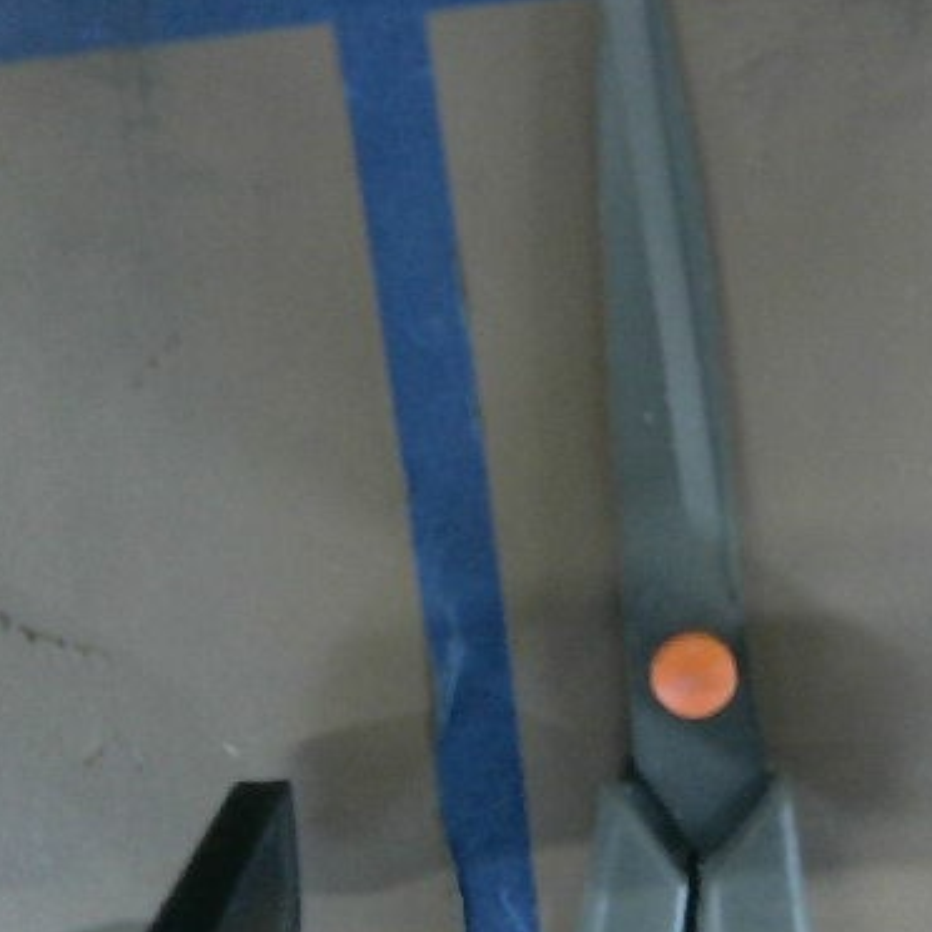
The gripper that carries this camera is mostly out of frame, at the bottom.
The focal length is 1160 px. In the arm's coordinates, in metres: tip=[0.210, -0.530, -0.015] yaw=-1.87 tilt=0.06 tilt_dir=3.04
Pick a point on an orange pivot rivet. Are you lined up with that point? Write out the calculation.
Orange pivot rivet: at (690, 670)
Going straight down, the gripper lands at: (640, 894)
Error right in the image: about 0.005 m
Error up in the image: about 0.039 m
Image right, in the arm's axes = (cos(yaw), sin(yaw)) = (cos(-1.87), sin(-1.87)) = (-0.295, -0.956)
Image up, in the arm's axes = (-sin(yaw), cos(yaw)) = (0.956, -0.295)
Move = error right * image right + error up * image up = 0.005 * (-0.295, -0.956) + 0.039 * (0.956, -0.295) = (0.036, -0.016) m
Target = tip + move = (0.210, -0.530) + (0.036, -0.016) = (0.246, -0.546) m
Distance to move = sqrt(0.036^2 + (-0.016)^2) = 0.039 m
Lined up (within 0.02 m)? 0.039 >= 0.02, so no
